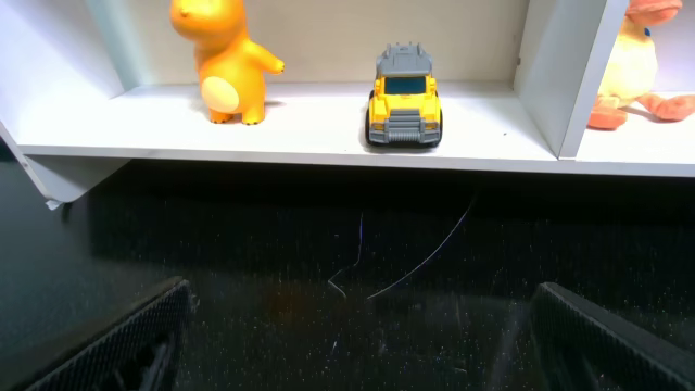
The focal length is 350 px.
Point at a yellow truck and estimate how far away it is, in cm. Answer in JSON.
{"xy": [404, 112], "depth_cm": 26.8}
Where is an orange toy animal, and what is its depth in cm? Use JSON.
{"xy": [209, 21], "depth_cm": 29.3}
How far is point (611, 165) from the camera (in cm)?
25.7
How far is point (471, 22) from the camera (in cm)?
39.6
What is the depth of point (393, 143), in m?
0.29
